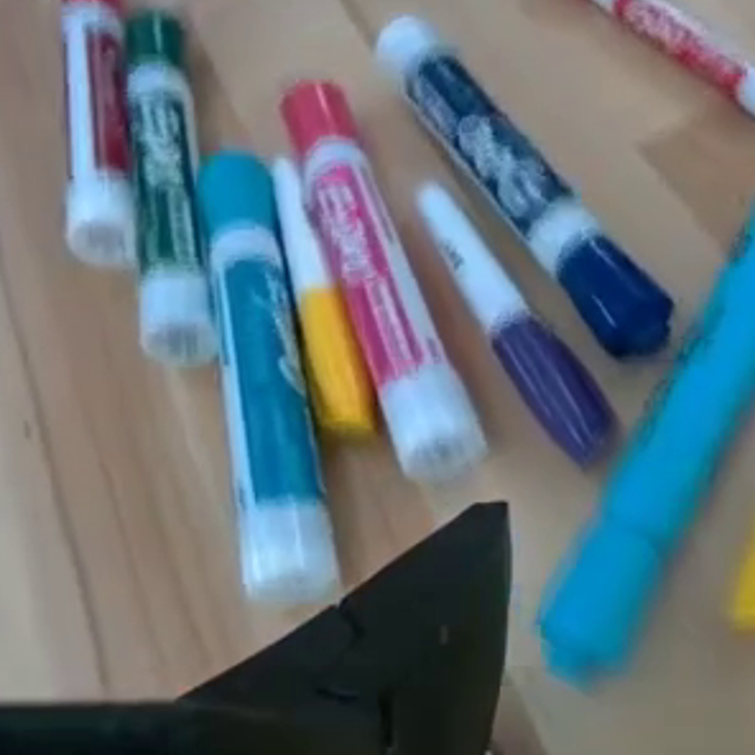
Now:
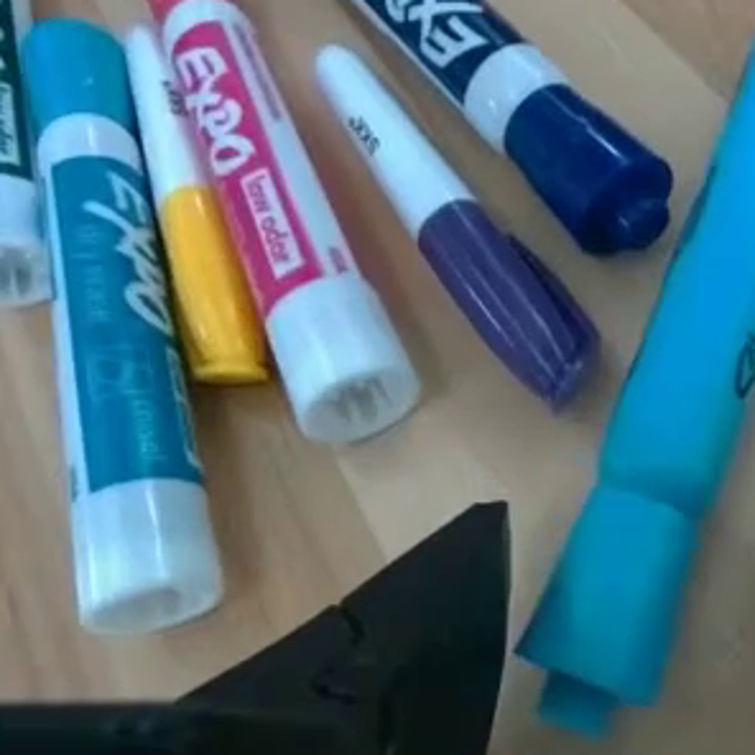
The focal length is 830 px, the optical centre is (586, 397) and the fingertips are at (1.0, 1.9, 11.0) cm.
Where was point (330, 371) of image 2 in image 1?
[426, 431]
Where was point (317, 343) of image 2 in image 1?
[418, 410]
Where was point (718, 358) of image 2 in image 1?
[696, 441]
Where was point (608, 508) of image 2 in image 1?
[607, 538]
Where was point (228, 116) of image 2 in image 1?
[354, 235]
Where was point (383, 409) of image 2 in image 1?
[460, 460]
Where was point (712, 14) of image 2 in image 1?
[717, 182]
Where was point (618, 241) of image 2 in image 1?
[632, 349]
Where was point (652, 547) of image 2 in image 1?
[639, 566]
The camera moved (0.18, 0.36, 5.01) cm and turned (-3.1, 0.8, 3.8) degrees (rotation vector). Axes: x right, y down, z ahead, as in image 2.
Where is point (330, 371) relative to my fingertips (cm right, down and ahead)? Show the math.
In image 1: (426, 431)
Lens distortion: small
Corrected for the turn = (426, 431) rotated by (3.1, -0.8, -3.8) degrees = (415, 397)
Shift in x = 415 - 330 = 85 px
Pixels from centre = 415 - 586 = -171 px
Depth = (focal length * move right - pixels from centre * move ahead) / shift = (830 * 0.18 - (-171) * 5.01) / 85 = (149.4 - (-856.71)) / 85 = 1006.11 / 85 = 11.8 cm
Right of the camera = (x - centre x) * depth / focal length = (330 - 586) * 11.8 / 830 = -3.6 cm
Down from the camera = (y - centre y) * depth / focal length = (371 - 397) * 11.8 / 830 = -0.4 cm
Offset = (right, down, depth) - fingertips = (-3.6, -0.4, 11.8) - (1.0, 1.9, 11.0) = (-4.6, -2.3, 0.8) cm
If I closed now, would that point be between the fingertips? no
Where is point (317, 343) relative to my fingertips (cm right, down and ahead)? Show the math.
In image 1: (418, 410)
Lens distortion: small
Corrected for the turn = (418, 410) rotated by (3.1, -0.8, -3.8) degrees = (406, 377)
Shift in x = 406 - 317 = 89 px
Pixels from centre = 406 - 586 = -180 px
Depth = (focal length * move right - pixels from centre * move ahead) / shift = (830 * 0.18 - (-180) * 5.01) / 89 = (149.4 - (-901.8)) / 89 = 1051.2 / 89 = 11.8 cm
Right of the camera = (x - centre x) * depth / focal length = (317 - 586) * 11.8 / 830 = -3.8 cm
Down from the camera = (y - centre y) * depth / focal length = (343 - 397) * 11.8 / 830 = -0.8 cm
Offset = (right, down, depth) - fingertips = (-3.8, -0.8, 11.8) - (1.0, 1.9, 11.0) = (-4.8, -2.7, 0.8) cm
If I closed now, would that point be between the fingertips? no
